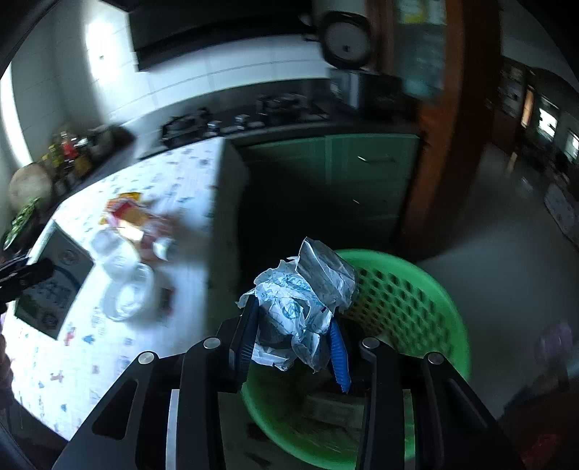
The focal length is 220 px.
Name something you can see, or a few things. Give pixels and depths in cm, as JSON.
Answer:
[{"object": "green basket", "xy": [452, 307], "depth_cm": 21.9}]

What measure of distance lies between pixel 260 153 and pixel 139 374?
0.737 m

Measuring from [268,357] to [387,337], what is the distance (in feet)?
1.020

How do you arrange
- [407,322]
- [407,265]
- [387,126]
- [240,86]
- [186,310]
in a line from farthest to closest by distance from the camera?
[240,86], [387,126], [407,322], [407,265], [186,310]

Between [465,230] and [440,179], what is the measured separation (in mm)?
915

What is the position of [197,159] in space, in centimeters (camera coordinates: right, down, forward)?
(-23.7, -22.5, 51.7)

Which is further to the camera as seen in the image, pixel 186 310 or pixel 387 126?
pixel 387 126

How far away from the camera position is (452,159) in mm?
653

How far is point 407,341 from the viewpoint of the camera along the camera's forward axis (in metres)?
0.306

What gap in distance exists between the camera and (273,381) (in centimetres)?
24.7

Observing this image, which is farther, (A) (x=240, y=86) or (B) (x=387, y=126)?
(A) (x=240, y=86)

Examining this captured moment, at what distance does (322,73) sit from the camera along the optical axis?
911mm

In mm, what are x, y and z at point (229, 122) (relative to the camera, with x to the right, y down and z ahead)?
(-238, -501, 785)

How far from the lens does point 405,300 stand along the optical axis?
292 millimetres

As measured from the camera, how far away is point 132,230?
251mm

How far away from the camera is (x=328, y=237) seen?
41.93 inches

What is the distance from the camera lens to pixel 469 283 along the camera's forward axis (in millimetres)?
1011

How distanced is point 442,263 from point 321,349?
4.515 ft
